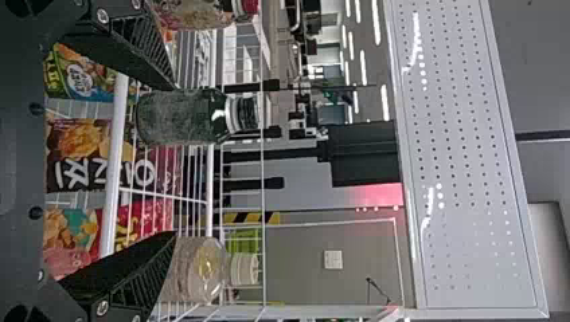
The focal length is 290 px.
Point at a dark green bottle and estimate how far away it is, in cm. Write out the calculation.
Location: (178, 117)
Opposite edges: (136, 118), (257, 114)
Apparent span = sqrt((257 - 136)^2 + (118 - 114)^2) = 121 px
Real span: about 13.3 cm
Distance = focal length * real span / apparent span = 290 * 13.3 / 121 = 31.9 cm
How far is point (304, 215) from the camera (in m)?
2.172
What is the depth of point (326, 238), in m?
2.093
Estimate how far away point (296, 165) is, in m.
2.247
